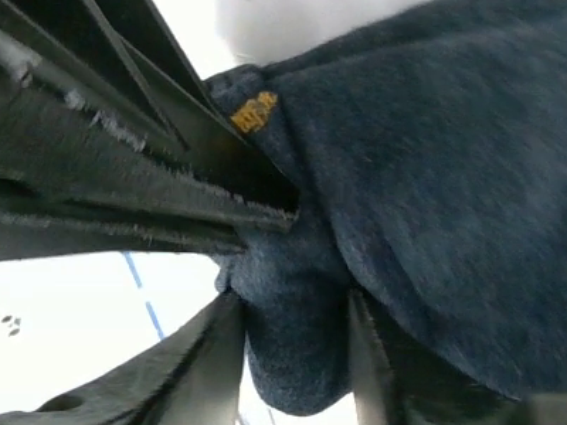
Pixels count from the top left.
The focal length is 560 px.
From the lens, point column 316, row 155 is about 12 cm away.
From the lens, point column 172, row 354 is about 10 cm away.
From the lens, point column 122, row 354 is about 38 cm away.
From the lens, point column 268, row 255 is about 13 cm away.
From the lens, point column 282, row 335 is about 13 cm away.
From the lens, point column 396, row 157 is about 11 cm away.
